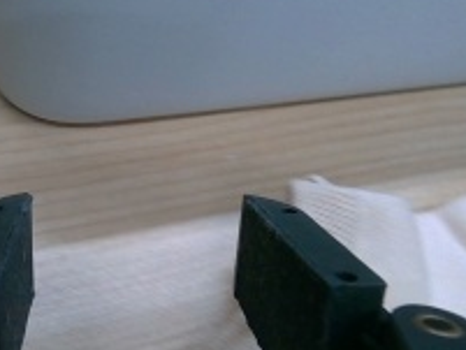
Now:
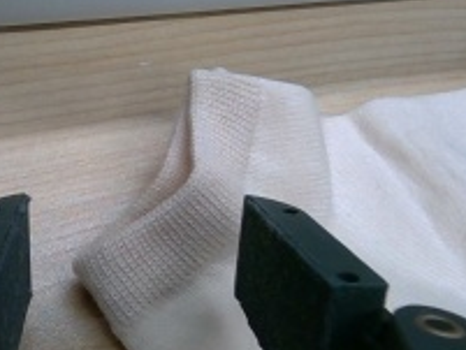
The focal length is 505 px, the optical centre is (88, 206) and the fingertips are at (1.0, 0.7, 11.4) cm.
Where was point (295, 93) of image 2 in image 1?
[393, 201]
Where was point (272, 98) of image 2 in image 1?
[372, 209]
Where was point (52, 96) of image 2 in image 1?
[146, 192]
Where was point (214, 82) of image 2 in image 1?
[315, 193]
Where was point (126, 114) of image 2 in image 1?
[218, 210]
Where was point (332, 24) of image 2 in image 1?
[411, 111]
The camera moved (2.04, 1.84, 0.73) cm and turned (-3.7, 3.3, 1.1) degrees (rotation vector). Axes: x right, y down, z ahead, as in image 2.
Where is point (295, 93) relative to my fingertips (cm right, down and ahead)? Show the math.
Same point in image 1: (393, 201)
Lens distortion: small
Without the rotation = (393, 201) rotated by (3.7, -3.3, -1.1) degrees = (355, 164)
Parallax in y = 164 − 93 = 71 px
Pixels from centre = 164 − 206 = -42 px
Depth = (focal length × move down − pixels from centre × move ahead) / parallax = (505 × 1.84 − (-42) × 0.73) / 71 = (929.2 − (-30.66)) / 71 = 959.86 / 71 = 13.5 cm
Right of the camera = (x − centre x) × depth / focal length = (295 − 88) × 13.5 / 505 = 5.5 cm
Down from the camera = (y − centre y) × depth / focal length = (93 − 206) × 13.5 / 505 = -3.0 cm
From the fingertips = (right, down, depth) − fingertips = (5.5, -3.0, 13.5) − (1.0, 0.7, 11.4) = (4.5, -3.7, 2.1) cm
Would closing now pinch that exact spot? no
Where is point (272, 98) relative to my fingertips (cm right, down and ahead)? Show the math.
Same point in image 1: (372, 209)
Lens distortion: small
Without the rotation = (372, 209) rotated by (3.7, -3.3, -1.1) degrees = (335, 172)
Parallax in y = 172 − 98 = 74 px
Pixels from centre = 172 − 206 = -34 px
Depth = (focal length × move down − pixels from centre × move ahead) / parallax = (505 × 1.84 − (-34) × 0.73) / 74 = (929.2 − (-24.82)) / 74 = 954.02 / 74 = 12.9 cm
Right of the camera = (x − centre x) × depth / focal length = (272 − 88) × 12.9 / 505 = 4.7 cm
Down from the camera = (y − centre y) × depth / focal length = (98 − 206) × 12.9 / 505 = -2.8 cm
From the fingertips = (right, down, depth) − fingertips = (4.7, -2.8, 12.9) − (1.0, 0.7, 11.4) = (3.7, -3.5, 1.5) cm
Would closing now pinch that exact spot? no
